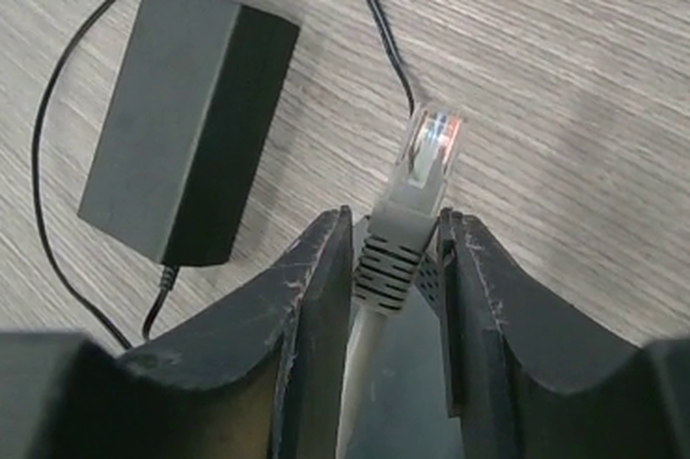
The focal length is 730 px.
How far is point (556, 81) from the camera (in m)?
0.243
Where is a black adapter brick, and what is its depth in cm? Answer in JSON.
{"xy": [206, 62], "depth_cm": 27.6}
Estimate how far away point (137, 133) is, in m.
0.290
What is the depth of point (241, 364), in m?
0.071
